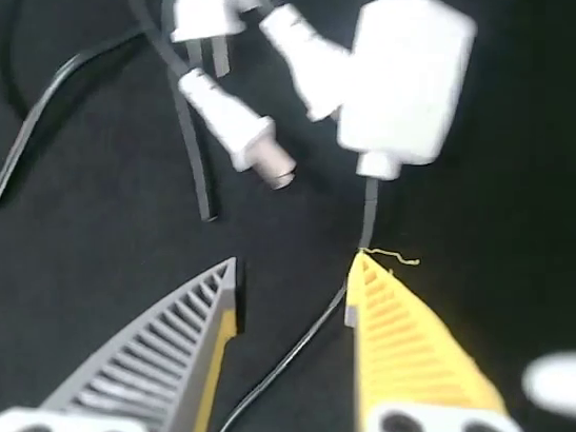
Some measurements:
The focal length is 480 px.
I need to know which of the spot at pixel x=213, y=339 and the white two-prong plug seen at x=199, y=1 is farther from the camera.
The white two-prong plug seen at x=199, y=1.

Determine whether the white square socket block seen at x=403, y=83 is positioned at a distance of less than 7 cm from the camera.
No.

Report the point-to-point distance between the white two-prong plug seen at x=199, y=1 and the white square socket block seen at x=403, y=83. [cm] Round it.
8 cm.

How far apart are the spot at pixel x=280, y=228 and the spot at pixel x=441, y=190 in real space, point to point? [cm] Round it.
6 cm.

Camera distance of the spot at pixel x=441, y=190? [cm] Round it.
17 cm.

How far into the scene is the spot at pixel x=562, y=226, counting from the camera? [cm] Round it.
16 cm.

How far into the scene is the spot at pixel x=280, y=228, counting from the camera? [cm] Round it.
18 cm.

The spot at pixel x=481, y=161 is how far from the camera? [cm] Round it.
17 cm.

